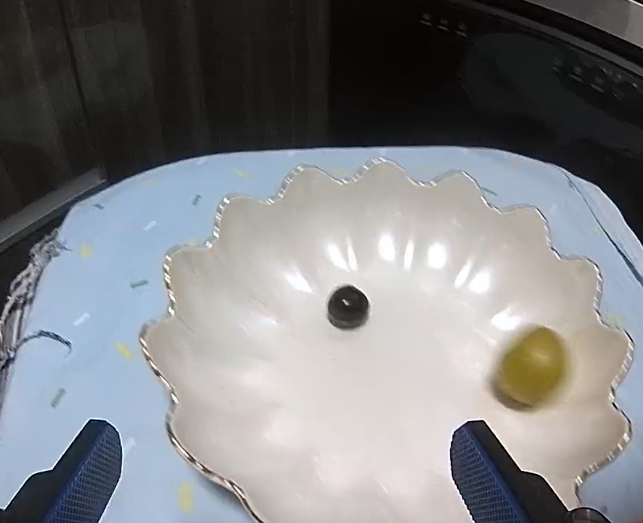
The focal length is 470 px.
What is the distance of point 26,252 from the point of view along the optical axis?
0.511 m

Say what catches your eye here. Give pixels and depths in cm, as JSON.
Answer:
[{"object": "green fruit", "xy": [532, 366], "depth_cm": 24.7}]

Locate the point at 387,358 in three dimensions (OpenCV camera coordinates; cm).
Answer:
(4.4, 6.2, 29.6)

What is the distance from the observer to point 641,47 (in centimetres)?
37.7

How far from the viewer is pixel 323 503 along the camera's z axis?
0.716 ft

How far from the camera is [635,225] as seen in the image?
0.488 metres

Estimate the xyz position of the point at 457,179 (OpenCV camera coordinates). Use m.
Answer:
(0.105, -0.063, 0.340)

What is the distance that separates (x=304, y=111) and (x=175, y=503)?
0.705m

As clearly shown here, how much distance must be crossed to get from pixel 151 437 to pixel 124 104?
17.48 inches

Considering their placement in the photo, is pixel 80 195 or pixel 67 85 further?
pixel 80 195

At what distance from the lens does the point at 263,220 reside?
32.2 cm

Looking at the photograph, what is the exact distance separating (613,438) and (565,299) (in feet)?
0.368

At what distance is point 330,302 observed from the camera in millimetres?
303

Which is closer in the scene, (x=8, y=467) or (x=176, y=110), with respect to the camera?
(x=8, y=467)

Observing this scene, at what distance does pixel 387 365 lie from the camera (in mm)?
292

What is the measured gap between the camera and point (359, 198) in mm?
347

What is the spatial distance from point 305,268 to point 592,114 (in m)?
0.405

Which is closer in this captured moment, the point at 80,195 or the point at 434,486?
the point at 434,486
